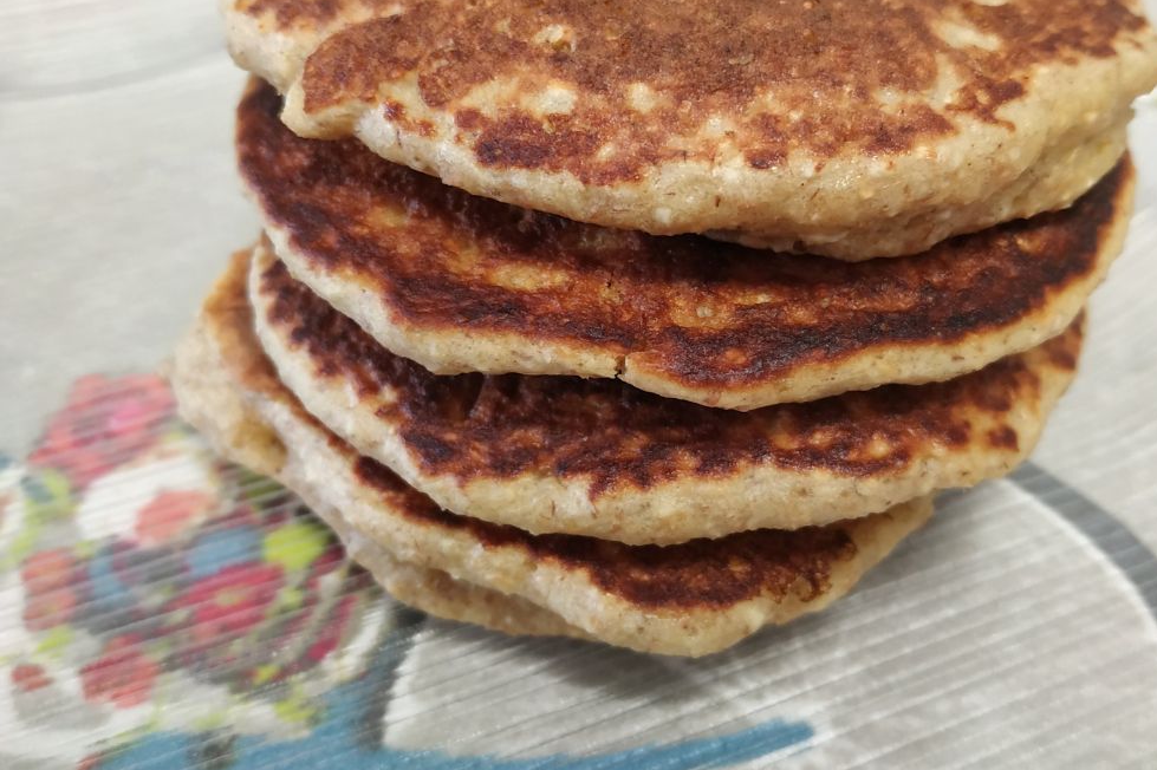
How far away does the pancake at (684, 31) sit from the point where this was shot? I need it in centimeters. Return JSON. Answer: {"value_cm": 19.2}
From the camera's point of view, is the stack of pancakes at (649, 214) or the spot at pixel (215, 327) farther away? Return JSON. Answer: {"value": "spot at pixel (215, 327)"}
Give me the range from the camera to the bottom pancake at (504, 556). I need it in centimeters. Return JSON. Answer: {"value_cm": 19.9}
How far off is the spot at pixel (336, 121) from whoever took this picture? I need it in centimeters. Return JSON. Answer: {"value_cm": 18.9}
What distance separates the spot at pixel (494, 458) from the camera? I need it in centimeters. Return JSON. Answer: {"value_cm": 19.3}
